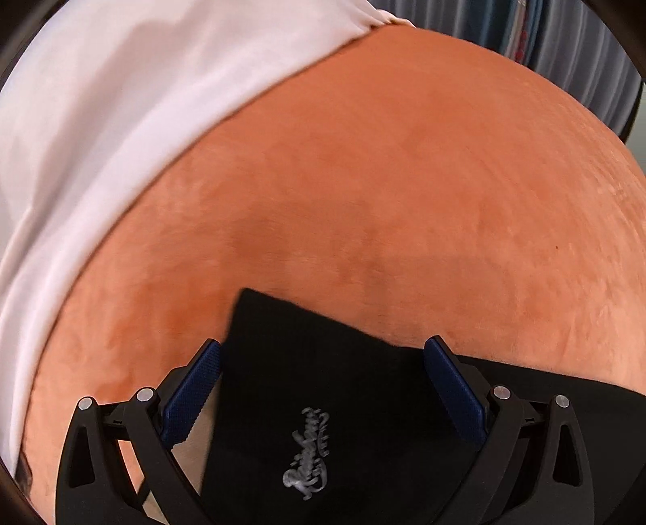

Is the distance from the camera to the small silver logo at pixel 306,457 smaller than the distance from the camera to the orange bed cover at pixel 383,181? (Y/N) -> Y
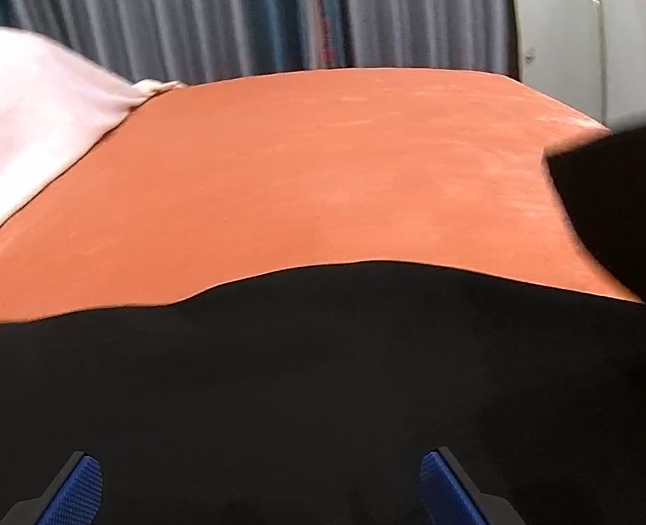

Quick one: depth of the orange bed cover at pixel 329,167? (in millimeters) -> About 517 millimetres from the camera.
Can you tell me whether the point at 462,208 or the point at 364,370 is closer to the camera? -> the point at 364,370
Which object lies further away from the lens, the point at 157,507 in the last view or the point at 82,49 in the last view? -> Looks like the point at 82,49 in the last view.
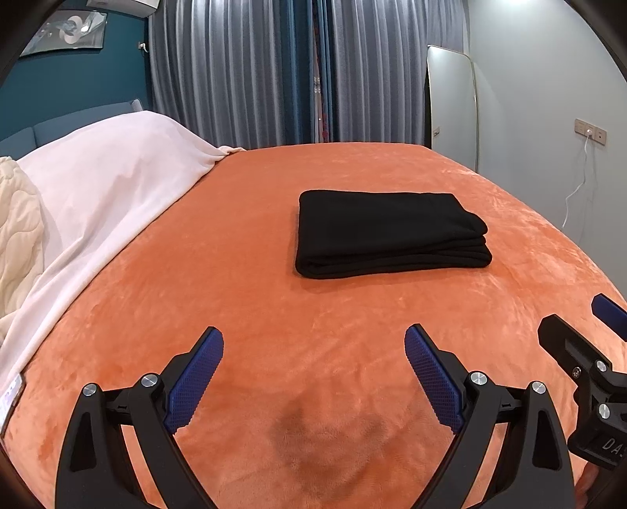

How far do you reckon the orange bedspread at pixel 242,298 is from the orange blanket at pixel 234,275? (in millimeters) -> Somewhere around 56 millimetres.
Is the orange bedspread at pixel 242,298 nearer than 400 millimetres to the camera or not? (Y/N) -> Y
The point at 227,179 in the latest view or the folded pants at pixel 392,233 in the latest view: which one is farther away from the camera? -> The point at 227,179 in the latest view lies farther out.
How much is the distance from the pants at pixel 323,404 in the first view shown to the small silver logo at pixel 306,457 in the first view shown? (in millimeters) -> It comes to 28 millimetres.
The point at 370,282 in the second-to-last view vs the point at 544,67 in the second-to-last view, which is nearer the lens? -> the point at 370,282 in the second-to-last view
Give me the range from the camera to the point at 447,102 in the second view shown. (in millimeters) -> Roughly 856 millimetres from the viewpoint.
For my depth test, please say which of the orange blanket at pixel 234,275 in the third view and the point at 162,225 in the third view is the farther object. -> the point at 162,225 in the third view
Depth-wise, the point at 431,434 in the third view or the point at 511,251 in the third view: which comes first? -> The point at 431,434 in the third view is closer.
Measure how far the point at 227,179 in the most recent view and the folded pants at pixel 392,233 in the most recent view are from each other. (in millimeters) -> Approximately 685 millimetres.
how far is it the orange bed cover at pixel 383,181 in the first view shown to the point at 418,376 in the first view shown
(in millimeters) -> Straight line: 127 millimetres.
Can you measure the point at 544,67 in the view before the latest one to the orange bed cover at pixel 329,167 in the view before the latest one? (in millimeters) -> 2488 millimetres
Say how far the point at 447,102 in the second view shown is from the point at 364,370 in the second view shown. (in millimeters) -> About 791 millimetres, straight-line.
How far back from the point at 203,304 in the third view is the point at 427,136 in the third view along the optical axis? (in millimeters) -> 1392 millimetres farther.
